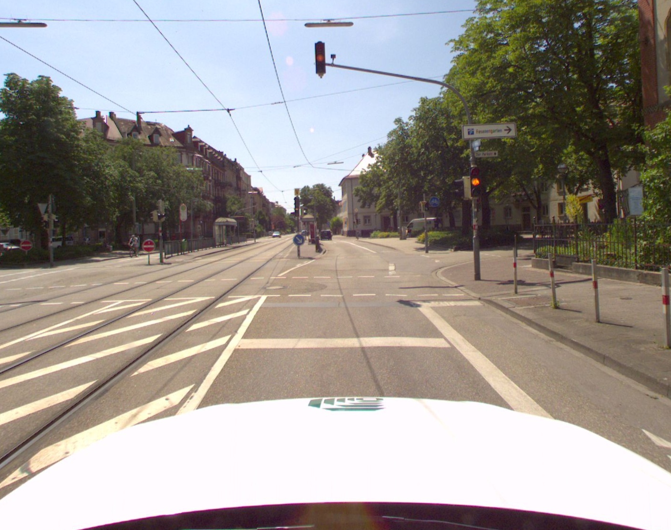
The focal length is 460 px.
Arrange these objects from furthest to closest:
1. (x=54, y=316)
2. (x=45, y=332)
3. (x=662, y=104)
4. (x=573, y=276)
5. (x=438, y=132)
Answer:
(x=438, y=132) → (x=662, y=104) → (x=573, y=276) → (x=54, y=316) → (x=45, y=332)

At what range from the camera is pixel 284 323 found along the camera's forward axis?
7.66 meters

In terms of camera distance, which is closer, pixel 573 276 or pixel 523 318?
pixel 523 318

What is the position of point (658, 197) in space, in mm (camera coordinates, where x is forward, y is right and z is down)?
(9495, 6777, -1417)

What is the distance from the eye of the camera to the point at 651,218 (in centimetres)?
951

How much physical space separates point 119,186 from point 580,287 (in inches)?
1609

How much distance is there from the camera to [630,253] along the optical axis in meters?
10.6

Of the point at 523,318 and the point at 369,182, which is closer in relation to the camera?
the point at 523,318

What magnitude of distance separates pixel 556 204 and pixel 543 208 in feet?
8.39

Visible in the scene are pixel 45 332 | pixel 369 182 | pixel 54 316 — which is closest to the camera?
pixel 45 332

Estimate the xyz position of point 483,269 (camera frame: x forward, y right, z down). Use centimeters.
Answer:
(1586, 509, 13)

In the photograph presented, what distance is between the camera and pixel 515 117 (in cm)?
1844

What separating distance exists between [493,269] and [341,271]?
5.47 meters

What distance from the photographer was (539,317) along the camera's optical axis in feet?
24.3

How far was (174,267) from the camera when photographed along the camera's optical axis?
2363 cm

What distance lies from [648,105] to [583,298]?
12.0 m

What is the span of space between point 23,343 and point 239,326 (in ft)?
9.93

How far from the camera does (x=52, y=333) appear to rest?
7.39 metres

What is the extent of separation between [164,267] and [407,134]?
783 inches

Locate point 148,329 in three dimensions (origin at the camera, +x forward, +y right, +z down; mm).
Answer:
(7339, -2934, 975)

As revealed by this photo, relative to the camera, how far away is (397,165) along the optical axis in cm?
3224

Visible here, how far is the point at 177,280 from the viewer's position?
15794 millimetres

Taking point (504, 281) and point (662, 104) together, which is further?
point (662, 104)
